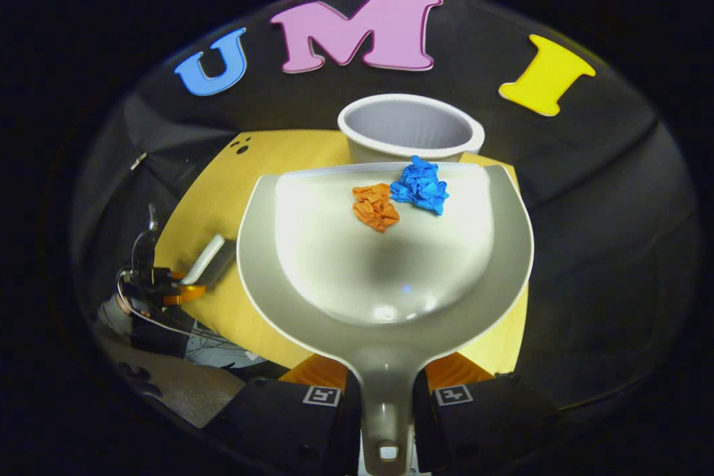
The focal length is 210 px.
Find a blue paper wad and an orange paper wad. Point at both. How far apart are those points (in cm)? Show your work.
Blue paper wad: pixel (420, 185), depth ≈ 16.1 cm
Orange paper wad: pixel (375, 205), depth ≈ 16.7 cm
Offset in the image plane ≈ 4.1 cm
Depth offset = 16.7 - 16.1 = 0.6 cm
Total distance = √(offset in the image plane² + depth offset²) = √(4.1² + 0.6²) = 4.1 cm
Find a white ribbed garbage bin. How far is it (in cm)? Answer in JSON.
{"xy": [410, 125], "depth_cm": 40.5}
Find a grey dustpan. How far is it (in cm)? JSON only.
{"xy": [384, 264], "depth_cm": 15.6}
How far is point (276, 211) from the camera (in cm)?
16.7
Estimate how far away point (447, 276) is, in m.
0.149
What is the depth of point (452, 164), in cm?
16.7
